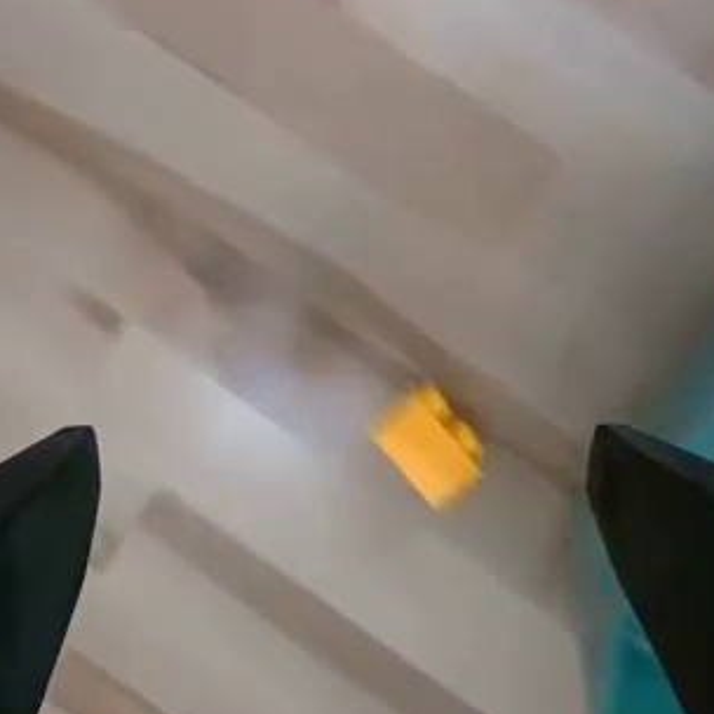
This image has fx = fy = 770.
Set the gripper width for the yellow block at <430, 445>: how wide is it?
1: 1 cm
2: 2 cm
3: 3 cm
3

